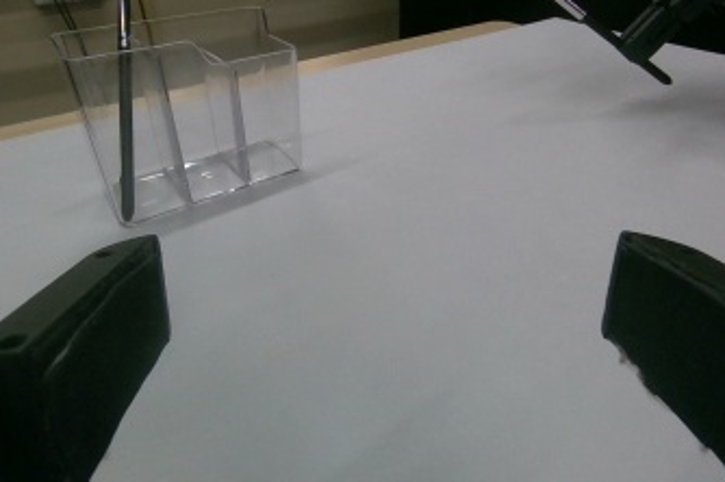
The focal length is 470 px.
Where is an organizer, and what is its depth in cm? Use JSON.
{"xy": [215, 116], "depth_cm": 27.9}
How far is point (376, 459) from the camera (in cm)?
17.1
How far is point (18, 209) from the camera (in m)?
0.305
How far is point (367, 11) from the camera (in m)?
1.888
